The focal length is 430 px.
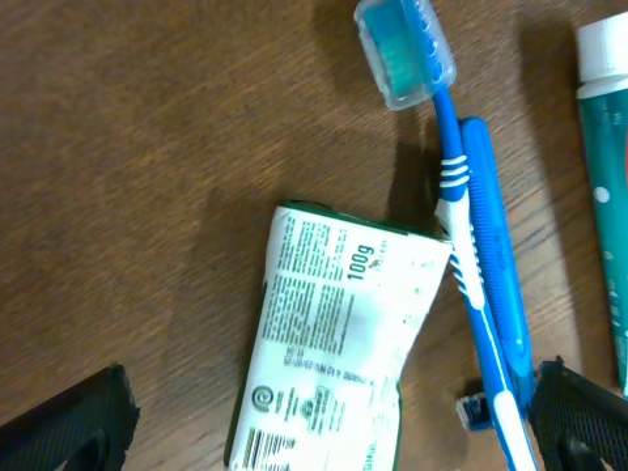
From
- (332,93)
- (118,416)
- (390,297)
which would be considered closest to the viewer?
(118,416)

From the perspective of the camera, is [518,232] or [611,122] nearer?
[611,122]

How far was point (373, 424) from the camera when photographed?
128 mm

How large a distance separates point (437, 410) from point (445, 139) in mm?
105

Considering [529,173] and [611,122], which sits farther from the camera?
[529,173]

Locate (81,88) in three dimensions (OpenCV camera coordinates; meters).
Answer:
(-0.077, -0.049, 0.145)

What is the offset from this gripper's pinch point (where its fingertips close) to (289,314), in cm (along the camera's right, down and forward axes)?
(-1.1, -1.0, 3.2)

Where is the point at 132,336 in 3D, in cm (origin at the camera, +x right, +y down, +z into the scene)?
(-6.6, 3.7, 15.8)

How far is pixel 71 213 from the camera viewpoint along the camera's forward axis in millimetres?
151

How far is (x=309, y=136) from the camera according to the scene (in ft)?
0.490

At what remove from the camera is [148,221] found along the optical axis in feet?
0.499

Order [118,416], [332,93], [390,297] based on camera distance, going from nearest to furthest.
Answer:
[118,416]
[390,297]
[332,93]

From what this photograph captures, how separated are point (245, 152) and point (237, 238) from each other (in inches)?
1.20

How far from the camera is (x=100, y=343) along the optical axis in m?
0.158

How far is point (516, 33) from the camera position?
0.146 m

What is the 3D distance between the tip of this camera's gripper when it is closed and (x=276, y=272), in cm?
4.2

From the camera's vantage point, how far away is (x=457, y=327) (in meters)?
0.162

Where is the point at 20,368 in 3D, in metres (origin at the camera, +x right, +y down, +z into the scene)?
(-0.106, 0.048, 0.158)

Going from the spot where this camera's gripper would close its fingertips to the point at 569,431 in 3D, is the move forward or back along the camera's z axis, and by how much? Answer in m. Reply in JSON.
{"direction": "back", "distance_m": 0.017}

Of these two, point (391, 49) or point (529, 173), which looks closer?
point (391, 49)

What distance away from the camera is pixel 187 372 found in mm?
160

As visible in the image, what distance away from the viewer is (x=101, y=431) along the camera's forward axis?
8.5 cm

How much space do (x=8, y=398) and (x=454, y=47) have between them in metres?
0.204

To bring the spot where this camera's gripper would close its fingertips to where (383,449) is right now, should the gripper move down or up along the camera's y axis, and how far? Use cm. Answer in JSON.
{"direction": "down", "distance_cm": 3.3}

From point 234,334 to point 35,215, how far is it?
3.15 inches

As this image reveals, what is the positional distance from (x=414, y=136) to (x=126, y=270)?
0.371ft

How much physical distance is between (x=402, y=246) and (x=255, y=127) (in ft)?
0.216
